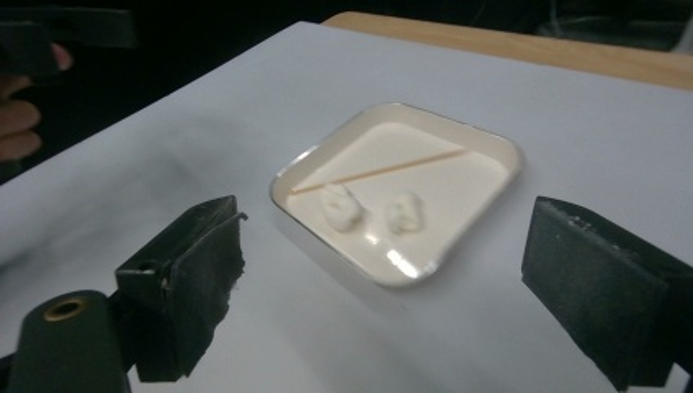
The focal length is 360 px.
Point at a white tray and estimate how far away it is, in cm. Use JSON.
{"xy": [401, 149], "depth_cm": 30.5}
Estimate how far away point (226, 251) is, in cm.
8.4
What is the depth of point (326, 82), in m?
0.423
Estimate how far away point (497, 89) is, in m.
0.338
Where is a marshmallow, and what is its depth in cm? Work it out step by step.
Pixel: (342, 208)
Opposite edges: (322, 191), (356, 225)
Apparent size = sqrt((356 - 322)^2 + (225 - 191)^2) = 48 px
True size: about 3.7 cm
Distance = focal length * true size / apparent size = 360 * 3.7 / 48 = 27.8 cm
